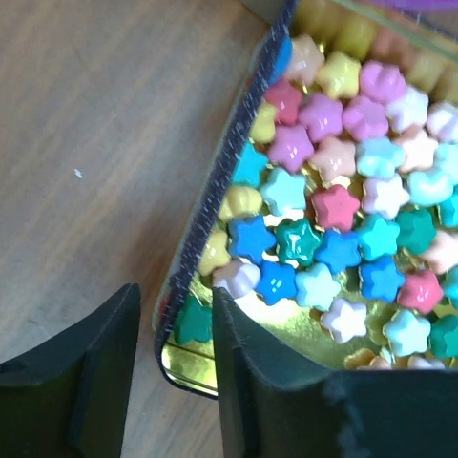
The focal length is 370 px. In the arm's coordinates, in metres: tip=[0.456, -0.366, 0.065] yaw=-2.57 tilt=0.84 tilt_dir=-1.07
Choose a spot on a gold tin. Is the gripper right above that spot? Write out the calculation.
Gold tin: pixel (455, 73)
Where the gripper would land: (175, 293)
Gap right in the image ≈ 0.128 m
Gap up in the image ≈ 0.097 m
Image right, in the arm's axes = (cos(yaw), sin(yaw)) = (cos(-2.57), sin(-2.57)) = (-0.841, -0.541)
Image up, in the arm's axes = (-sin(yaw), cos(yaw)) = (0.541, -0.841)
Move = gap right × image right + gap up × image up = 0.128 × (-0.841, -0.541) + 0.097 × (0.541, -0.841) = (-0.055, -0.151) m
Target = tip + move = (0.456, -0.366) + (-0.055, -0.151) = (0.401, -0.517) m
Length of the move = √((-0.055)² + (-0.151)²) = 0.161 m
Lined up (within 0.02 m)? 0.161 ≥ 0.02, so no
